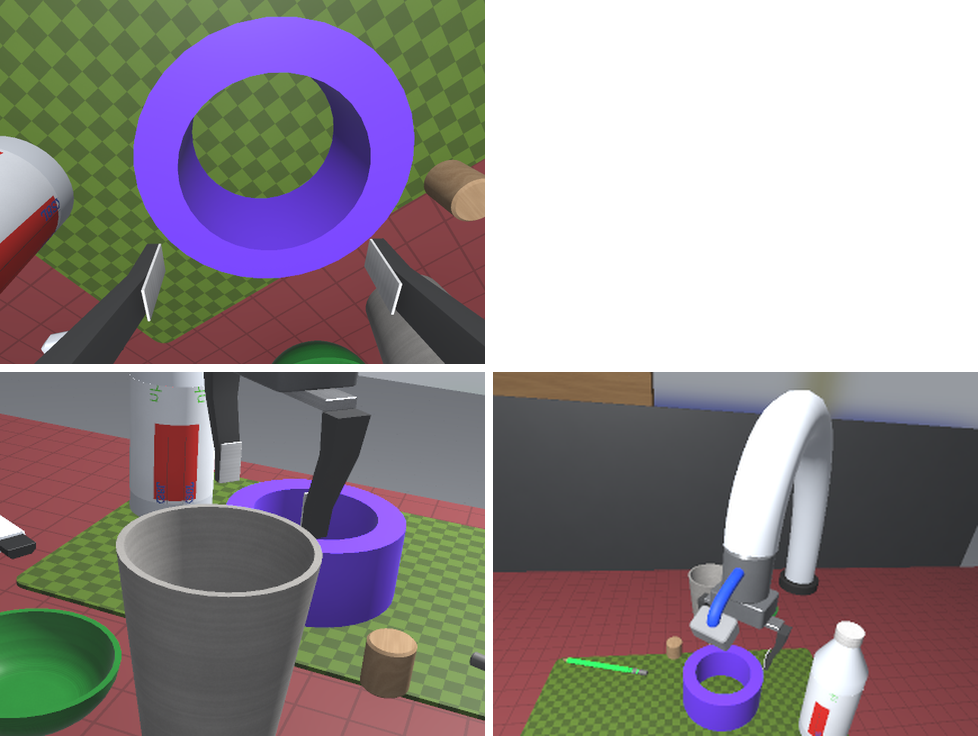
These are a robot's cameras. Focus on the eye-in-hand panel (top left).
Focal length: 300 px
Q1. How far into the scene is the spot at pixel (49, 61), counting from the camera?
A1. Roughly 14.3 cm from the viewpoint.

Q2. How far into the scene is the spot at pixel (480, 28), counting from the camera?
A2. Roughly 14.2 cm from the viewpoint.

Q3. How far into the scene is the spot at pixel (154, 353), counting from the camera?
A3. Roughly 24.2 cm from the viewpoint.

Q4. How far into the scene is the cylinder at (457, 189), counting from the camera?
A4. Roughly 15.2 cm from the viewpoint.

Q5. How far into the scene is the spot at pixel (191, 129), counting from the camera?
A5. Roughly 15.8 cm from the viewpoint.

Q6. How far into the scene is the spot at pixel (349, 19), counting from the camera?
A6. Roughly 13.9 cm from the viewpoint.

